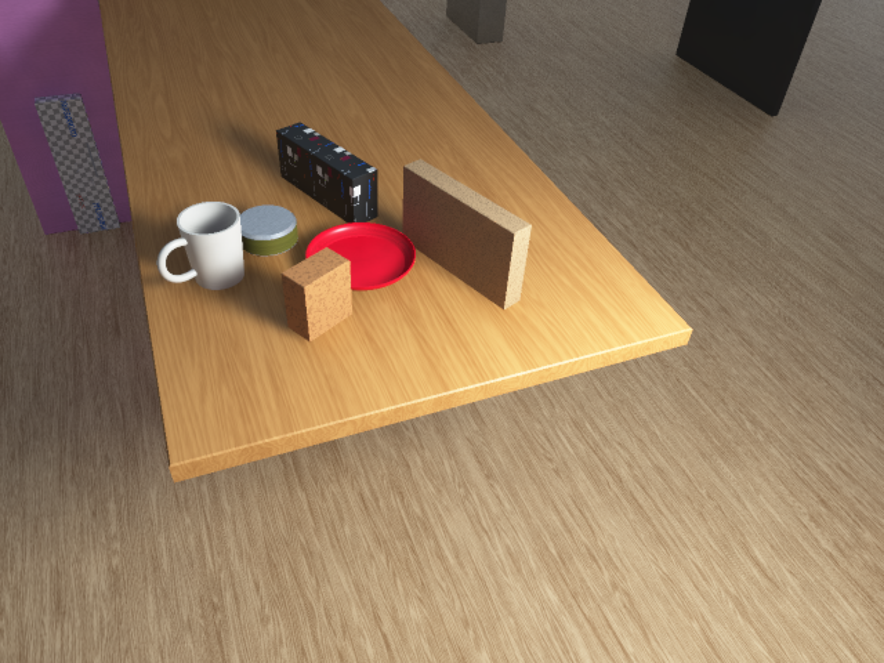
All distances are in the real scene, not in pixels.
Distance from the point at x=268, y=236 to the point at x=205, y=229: 3.2 in
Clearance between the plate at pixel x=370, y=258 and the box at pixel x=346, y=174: 0.5 in
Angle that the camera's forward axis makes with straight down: 48 degrees
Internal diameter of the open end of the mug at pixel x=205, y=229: 2.8 in
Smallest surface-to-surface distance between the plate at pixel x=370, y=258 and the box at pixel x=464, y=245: 0.3 in
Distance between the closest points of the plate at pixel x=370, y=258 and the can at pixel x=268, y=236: 1.1 in
